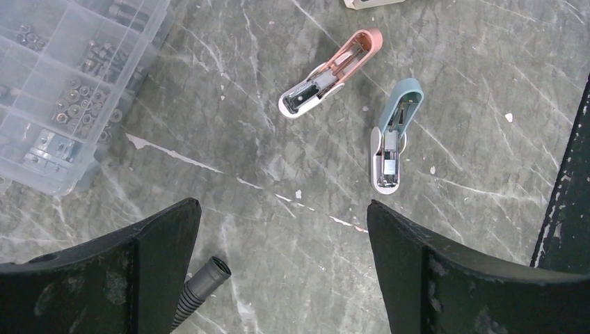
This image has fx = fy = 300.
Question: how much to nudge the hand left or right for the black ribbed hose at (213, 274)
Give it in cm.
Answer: left: 6.4 cm

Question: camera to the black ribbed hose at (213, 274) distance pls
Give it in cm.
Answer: about 26.2 cm

